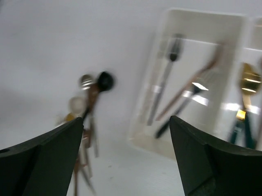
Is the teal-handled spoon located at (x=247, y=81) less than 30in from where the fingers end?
Yes.
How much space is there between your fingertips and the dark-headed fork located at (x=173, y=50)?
About 10.7in.
